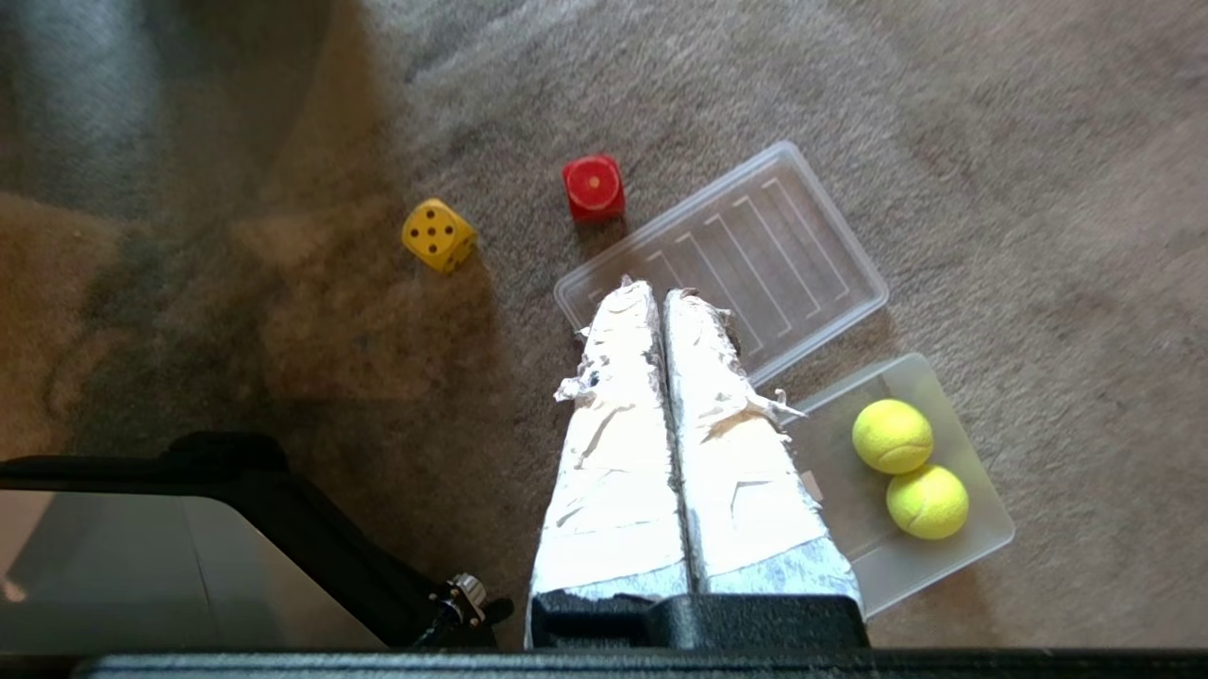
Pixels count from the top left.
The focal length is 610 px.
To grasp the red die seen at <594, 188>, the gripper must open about 5.0 cm.
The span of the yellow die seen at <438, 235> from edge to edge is 6.3 cm.
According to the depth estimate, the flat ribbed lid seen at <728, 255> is 58.1 cm from the camera.
